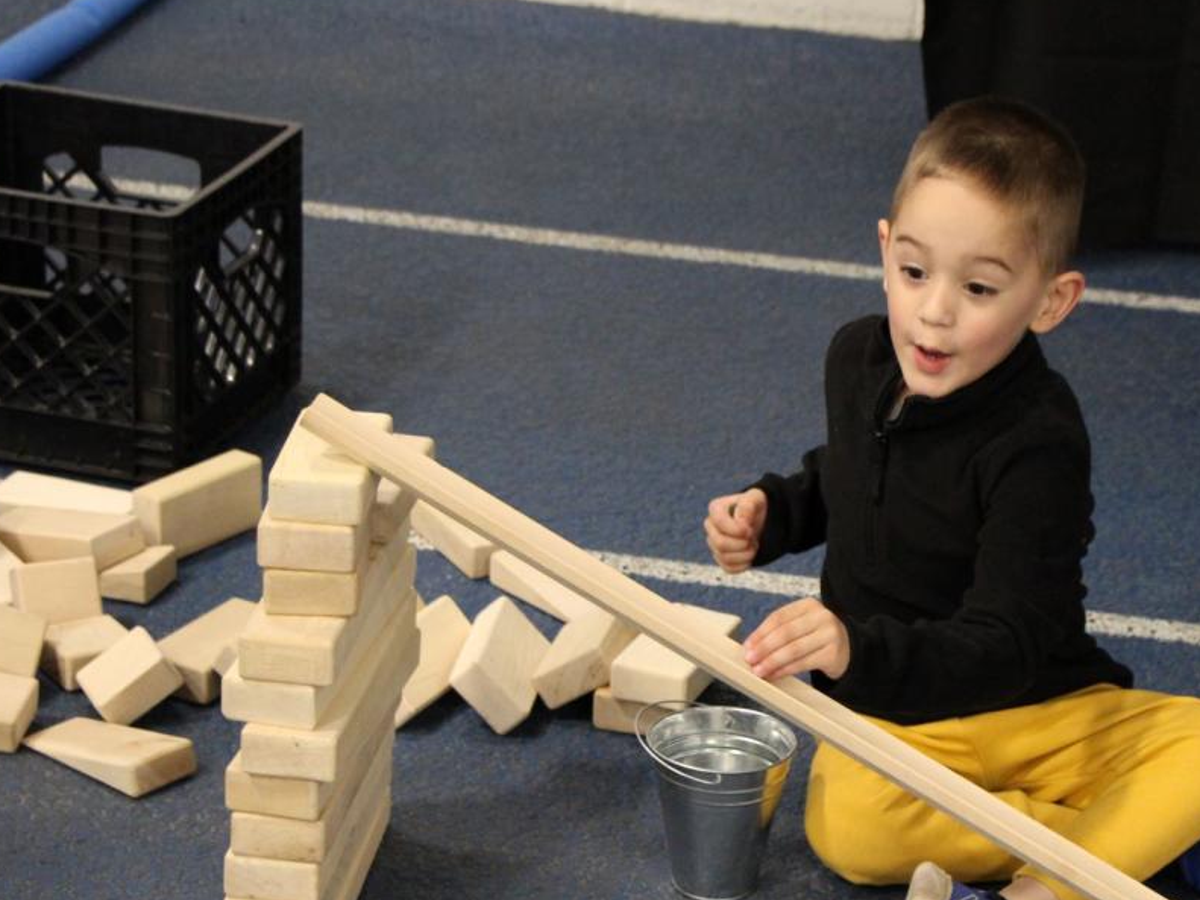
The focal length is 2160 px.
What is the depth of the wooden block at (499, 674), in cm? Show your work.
Endpoints: (468, 630), (535, 701)
Real size ≈ 14.2 cm
Size in pixels = √((535 - 468)² + (701 - 630)²) = 98 px
Depth = focal length · real size / size in pixels = 2160 · 14.2 / 98 = 313.0 cm
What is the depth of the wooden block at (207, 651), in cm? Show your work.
Endpoints: (241, 598), (195, 703)
Real size ≈ 16.8 cm
Size in pixels = √((241 - 195)² + (703 - 598)²) = 115 px
Depth = focal length · real size / size in pixels = 2160 · 16.8 / 115 = 315.5 cm
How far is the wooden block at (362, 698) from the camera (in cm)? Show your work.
Endpoints: (244, 769), (419, 641)
Real size ≈ 25.2 cm
Size in pixels = √((419 - 244)² + (769 - 641)²) = 217 px
Depth = focal length · real size / size in pixels = 2160 · 25.2 / 217 = 250.8 cm
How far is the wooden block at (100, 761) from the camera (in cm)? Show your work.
Endpoints: (25, 739), (192, 775)
Real size ≈ 23.4 cm
Size in pixels = √((192 - 25)² + (775 - 739)²) = 171 px
Depth = focal length · real size / size in pixels = 2160 · 23.4 / 171 = 295.6 cm
